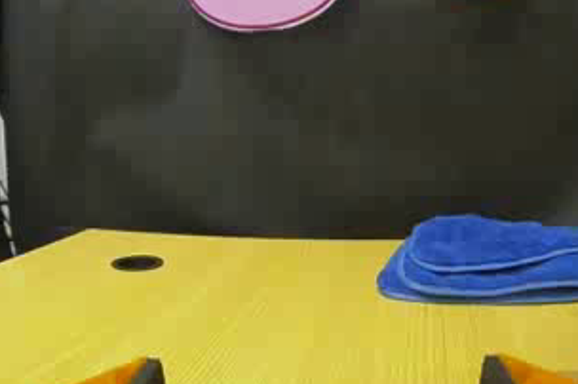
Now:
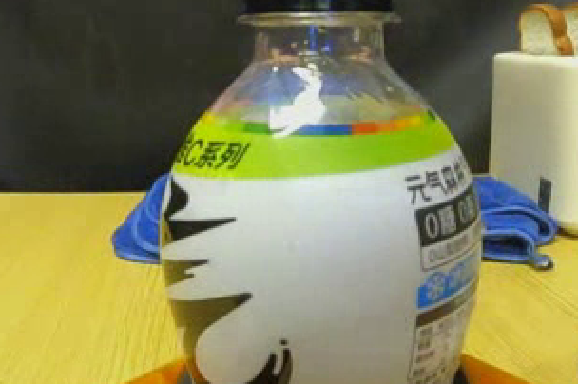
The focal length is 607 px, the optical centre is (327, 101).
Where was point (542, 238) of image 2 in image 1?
out of view
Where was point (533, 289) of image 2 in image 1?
out of view
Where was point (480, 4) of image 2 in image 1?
out of view
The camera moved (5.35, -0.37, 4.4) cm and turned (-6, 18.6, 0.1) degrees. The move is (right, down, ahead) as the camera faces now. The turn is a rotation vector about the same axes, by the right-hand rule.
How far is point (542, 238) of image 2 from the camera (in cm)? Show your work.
Same point in image 1: out of view, so can't triangulate
Depth by eye ≈ 42.2 cm
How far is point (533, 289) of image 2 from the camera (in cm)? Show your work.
Same point in image 1: out of view, so can't triangulate
Depth by eye ≈ 34.7 cm
